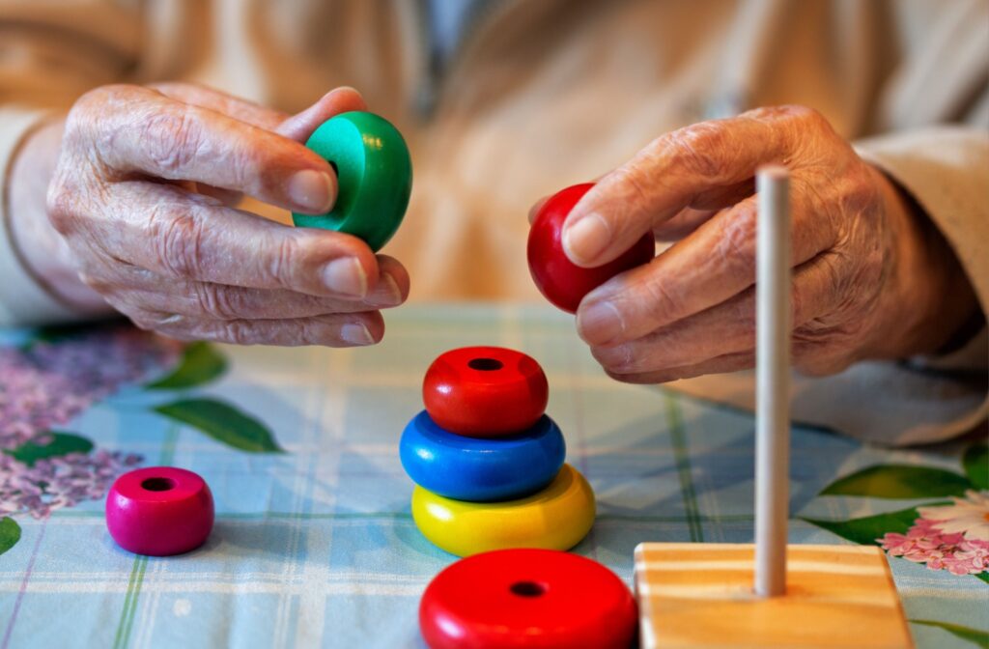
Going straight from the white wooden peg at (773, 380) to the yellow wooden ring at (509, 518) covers 13.3 centimeters.
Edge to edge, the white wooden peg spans 1.0 centimeters.
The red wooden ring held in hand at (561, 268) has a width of 4.7 centimeters.
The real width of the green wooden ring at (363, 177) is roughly 5.1 centimeters.
